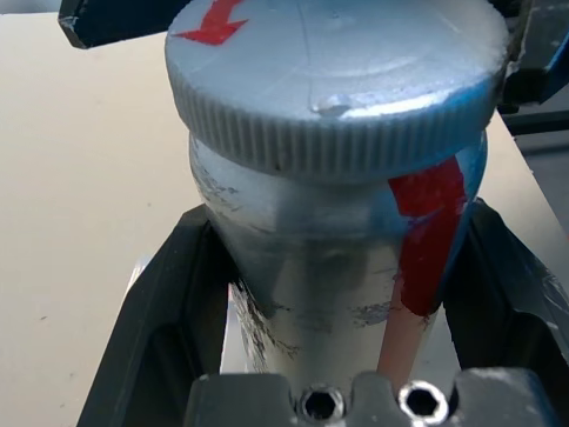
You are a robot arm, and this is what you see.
[request] I'm wondering how far pixel 387,18 is from pixel 361,288. Use inches. No need to be exact. Answer in JSON.
[reply] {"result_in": 2}
[request] depth of pixel 456,231
Use inches. No need to be exact. Answer in JSON.
[reply] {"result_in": 4}
[request] farther from camera: pixel 211,333 or pixel 387,18? Answer in JSON.
[reply] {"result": "pixel 211,333"}
[request] Quick check: how far is pixel 223,145 from pixel 211,333? Use inches. No need to be exact. Answer in JSON.
[reply] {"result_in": 2}
[request] What distance is pixel 406,324 from the camera at? Use inches. No need to be exact. Answer in JSON.
[reply] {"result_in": 4}
